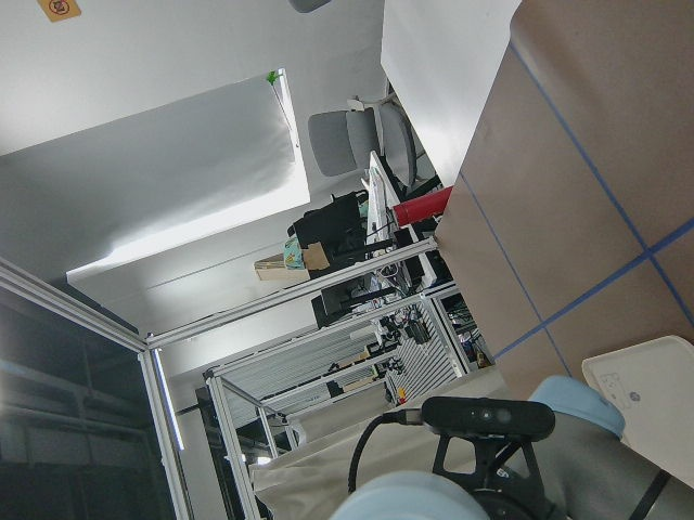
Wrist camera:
The depth of pixel 292,288 is one hundred fifty centimetres.
From the lens, pixel 498,60 is about one hundred six centimetres away.
From the lens, pixel 673,485 is about thirty-eight centimetres away.
Measured in 3D, the distance from pixel 677,494 to pixel 292,288 is one hundred twenty centimetres.
Relative to the camera, pixel 523,223 is deeper than pixel 539,493 by sixty-four centimetres.
Judging by eye, pixel 677,494 is thirty-eight centimetres from the camera.
Pixel 498,60 and pixel 523,223 are thirty-six centimetres apart.
